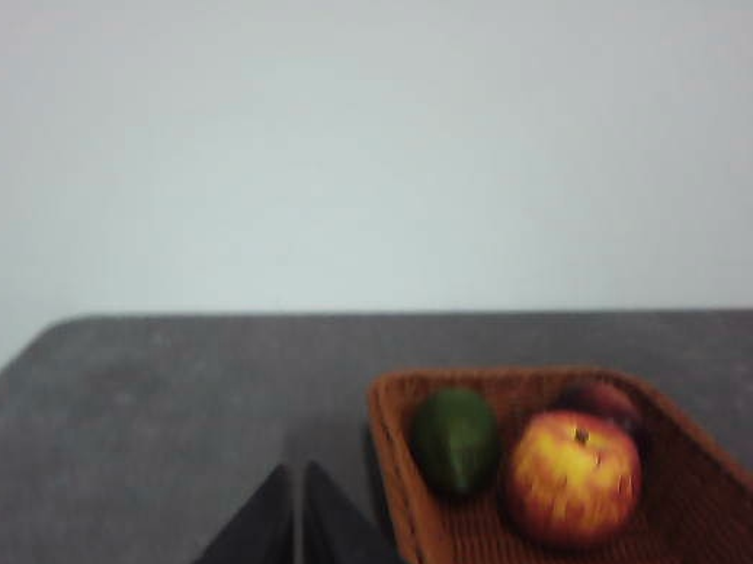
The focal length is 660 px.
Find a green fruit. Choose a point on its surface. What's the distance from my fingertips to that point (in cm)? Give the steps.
Where the fingertips would meet: pixel (304, 483), depth: about 12.3 cm
Green fruit: pixel (455, 439), depth: about 39.9 cm
Ahead = object depth - fingertip depth = 39.9 - 12.3 = 27.6 cm
Right of the fingertips: about 9.4 cm
Down from the fingertips: about 4.0 cm
Straight-line distance = sqrt(ahead^2 + right^2 + down^2) = sqrt(27.6^2 + 9.4^2 + 4.0^2) = 29.4 cm
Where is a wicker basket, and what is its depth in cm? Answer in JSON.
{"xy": [697, 497], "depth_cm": 37.4}
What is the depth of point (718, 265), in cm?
76.3
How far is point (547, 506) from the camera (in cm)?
35.2
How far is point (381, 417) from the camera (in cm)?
41.9
